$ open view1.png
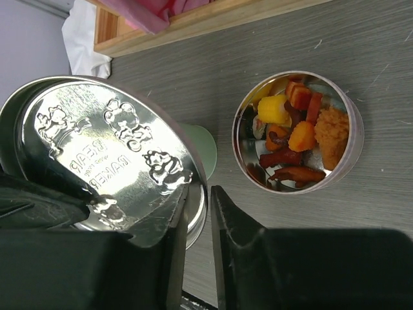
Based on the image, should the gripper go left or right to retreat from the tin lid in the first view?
right
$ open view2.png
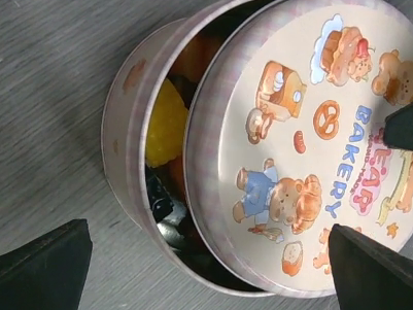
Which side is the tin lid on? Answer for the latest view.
right
